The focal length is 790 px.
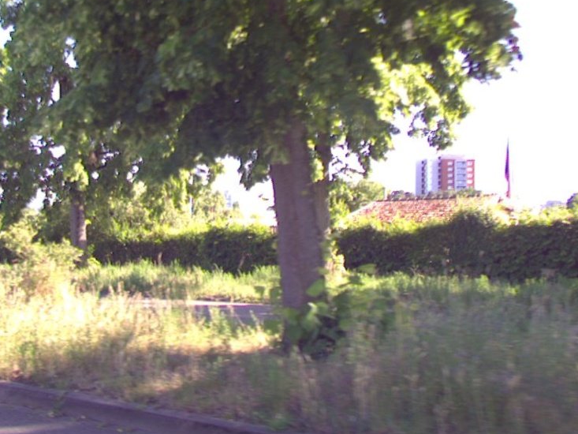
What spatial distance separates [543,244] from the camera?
968 inches

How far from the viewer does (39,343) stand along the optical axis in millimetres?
8451

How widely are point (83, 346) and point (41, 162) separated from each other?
2482 cm

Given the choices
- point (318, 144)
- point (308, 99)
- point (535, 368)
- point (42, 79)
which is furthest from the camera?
point (42, 79)

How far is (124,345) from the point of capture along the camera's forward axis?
816 centimetres

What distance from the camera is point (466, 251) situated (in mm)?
25809

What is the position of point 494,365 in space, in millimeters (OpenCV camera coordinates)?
(1470, 1051, 5971)

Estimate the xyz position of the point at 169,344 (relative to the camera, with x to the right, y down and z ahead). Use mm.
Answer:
(-1358, 1392, 8733)

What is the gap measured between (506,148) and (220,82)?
32189 mm

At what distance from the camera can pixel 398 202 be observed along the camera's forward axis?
32737 mm

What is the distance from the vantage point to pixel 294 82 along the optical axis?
6670mm

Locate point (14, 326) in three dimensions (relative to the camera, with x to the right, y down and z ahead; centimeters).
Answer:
(-337, 130, 928)

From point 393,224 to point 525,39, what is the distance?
22.0m

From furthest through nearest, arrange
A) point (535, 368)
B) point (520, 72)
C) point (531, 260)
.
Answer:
point (531, 260) → point (520, 72) → point (535, 368)

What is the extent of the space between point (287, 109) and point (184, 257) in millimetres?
29945

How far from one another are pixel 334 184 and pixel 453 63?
17.0m

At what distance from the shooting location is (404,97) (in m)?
9.53

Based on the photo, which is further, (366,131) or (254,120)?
(254,120)

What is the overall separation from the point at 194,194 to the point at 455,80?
25713 mm

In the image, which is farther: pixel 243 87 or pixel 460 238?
pixel 460 238

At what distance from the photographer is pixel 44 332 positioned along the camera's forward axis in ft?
27.6

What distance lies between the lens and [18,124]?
3167 cm

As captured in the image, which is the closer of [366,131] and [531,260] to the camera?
[366,131]
